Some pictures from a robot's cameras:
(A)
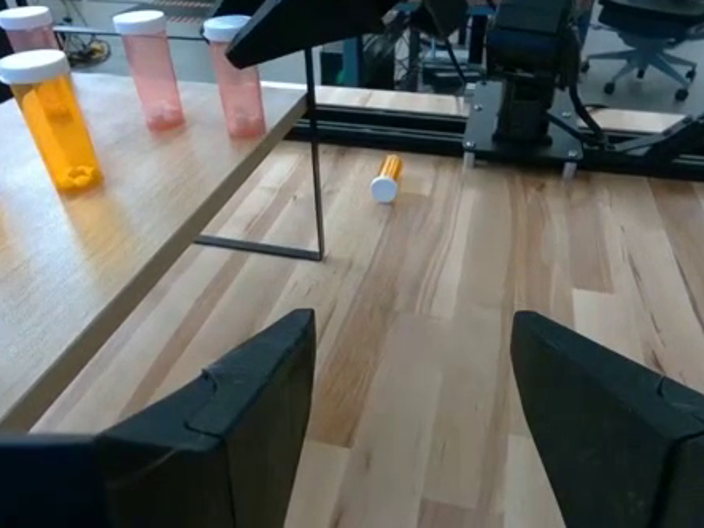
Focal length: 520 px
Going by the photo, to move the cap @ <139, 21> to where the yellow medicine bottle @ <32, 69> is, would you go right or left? left
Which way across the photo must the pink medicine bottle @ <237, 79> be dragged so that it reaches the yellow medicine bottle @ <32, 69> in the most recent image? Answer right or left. left
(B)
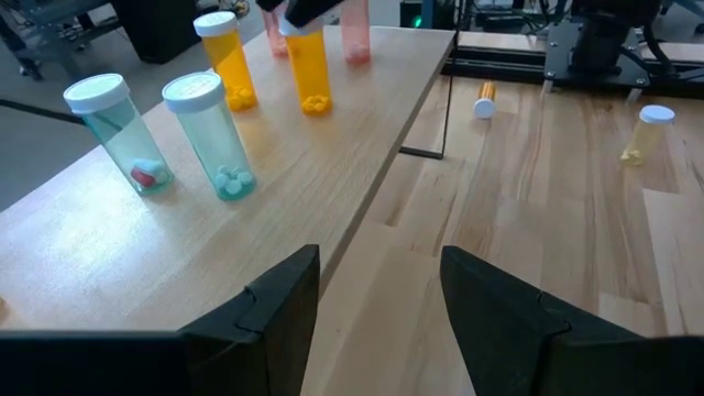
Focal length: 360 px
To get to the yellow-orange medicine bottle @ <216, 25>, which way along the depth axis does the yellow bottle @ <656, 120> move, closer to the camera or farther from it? closer
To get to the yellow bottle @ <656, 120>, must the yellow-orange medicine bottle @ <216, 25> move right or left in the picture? right
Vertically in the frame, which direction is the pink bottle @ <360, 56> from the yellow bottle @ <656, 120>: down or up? up
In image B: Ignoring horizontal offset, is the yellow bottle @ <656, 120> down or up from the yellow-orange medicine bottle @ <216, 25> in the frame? down
